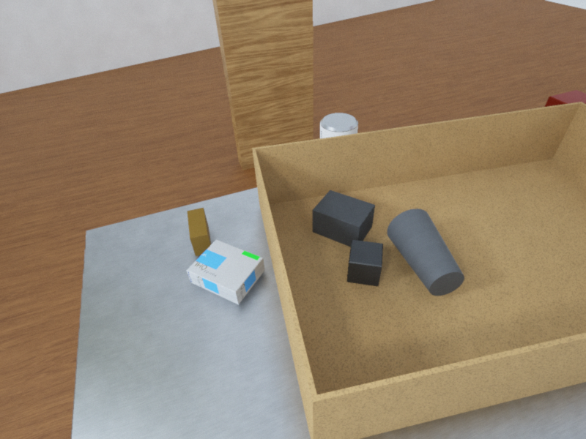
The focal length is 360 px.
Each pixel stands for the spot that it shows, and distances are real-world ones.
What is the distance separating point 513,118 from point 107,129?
7.903 ft

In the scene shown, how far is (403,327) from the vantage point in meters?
0.463

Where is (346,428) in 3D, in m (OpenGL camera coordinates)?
(0.050, -0.198, -0.344)

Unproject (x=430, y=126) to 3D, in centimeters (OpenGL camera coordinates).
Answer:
(23.4, 15.9, -61.8)

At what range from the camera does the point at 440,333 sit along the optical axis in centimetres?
45.5

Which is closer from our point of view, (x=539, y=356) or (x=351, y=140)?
(x=539, y=356)

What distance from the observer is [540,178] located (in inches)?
26.88

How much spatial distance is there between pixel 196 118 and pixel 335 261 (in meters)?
2.177

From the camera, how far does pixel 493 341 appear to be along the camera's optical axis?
0.444 m

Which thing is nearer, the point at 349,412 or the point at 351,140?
the point at 349,412

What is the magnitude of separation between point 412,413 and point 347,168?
40.1 centimetres

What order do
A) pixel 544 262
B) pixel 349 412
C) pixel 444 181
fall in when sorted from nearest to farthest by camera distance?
1. pixel 349 412
2. pixel 544 262
3. pixel 444 181

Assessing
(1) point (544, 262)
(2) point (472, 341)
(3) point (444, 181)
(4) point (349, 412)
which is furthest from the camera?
(3) point (444, 181)

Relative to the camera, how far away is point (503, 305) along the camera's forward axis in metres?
0.481

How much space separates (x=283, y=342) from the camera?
0.457m

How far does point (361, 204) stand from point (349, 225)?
4.9 centimetres

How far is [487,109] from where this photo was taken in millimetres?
2391

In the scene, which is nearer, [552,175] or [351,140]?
[351,140]

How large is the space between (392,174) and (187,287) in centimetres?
40.9

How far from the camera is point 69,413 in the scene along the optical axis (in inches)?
41.75

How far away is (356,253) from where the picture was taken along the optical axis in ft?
1.643

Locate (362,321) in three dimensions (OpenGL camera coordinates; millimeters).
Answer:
(91, -133, -471)

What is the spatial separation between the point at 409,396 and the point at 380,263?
7.53 inches
